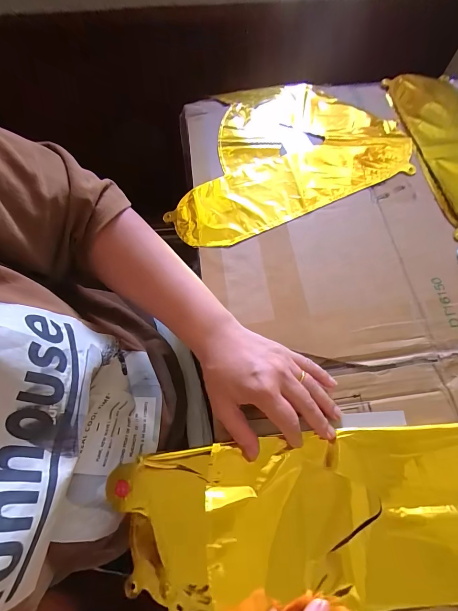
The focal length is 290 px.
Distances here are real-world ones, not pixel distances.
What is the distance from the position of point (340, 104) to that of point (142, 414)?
1.925ft

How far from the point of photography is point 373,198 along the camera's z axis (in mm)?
408

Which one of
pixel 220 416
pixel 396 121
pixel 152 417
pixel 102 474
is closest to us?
pixel 220 416

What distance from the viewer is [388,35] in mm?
736

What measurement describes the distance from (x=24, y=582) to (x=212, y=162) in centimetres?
54.2

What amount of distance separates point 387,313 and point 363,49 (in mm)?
756

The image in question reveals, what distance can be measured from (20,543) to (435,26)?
1.20m

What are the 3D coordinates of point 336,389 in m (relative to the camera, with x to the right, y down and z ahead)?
(0.113, 0.089, 0.310)

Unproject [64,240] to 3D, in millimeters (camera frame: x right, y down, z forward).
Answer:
(-153, -61, 274)

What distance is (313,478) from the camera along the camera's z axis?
0.913 feet

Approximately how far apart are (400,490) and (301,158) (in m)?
0.43

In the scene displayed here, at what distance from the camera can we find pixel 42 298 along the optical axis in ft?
0.78

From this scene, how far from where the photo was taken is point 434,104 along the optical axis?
0.49 metres

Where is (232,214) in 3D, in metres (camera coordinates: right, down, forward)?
(0.004, -0.125, 0.402)

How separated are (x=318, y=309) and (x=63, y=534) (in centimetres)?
34.8

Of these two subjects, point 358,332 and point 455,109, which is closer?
point 358,332

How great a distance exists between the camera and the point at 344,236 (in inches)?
14.95

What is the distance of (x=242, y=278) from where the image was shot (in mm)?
363

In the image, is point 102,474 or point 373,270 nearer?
point 102,474

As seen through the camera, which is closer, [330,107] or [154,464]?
[154,464]

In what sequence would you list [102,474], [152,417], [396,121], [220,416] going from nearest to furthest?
[220,416] < [102,474] < [152,417] < [396,121]

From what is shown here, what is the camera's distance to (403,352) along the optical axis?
12.78 inches

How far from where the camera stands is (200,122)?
1.612 ft
